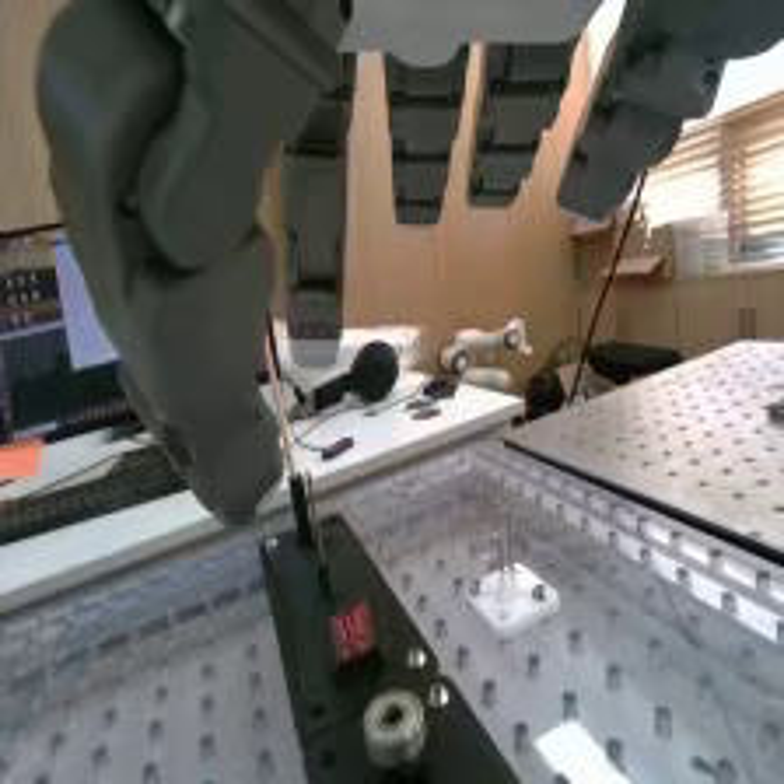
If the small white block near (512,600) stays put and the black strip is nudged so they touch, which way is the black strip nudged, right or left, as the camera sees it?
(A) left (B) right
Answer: A
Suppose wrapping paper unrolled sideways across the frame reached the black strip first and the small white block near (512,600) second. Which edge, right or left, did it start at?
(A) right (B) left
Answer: A
